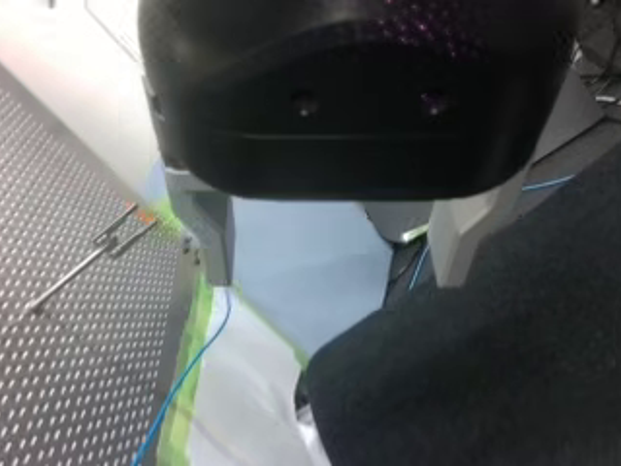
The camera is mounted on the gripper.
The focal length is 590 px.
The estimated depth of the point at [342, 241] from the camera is 1497 millimeters.
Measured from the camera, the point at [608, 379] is 792 millimeters away.
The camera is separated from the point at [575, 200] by 917 millimeters.
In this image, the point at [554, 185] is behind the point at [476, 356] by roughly 393 millimeters.
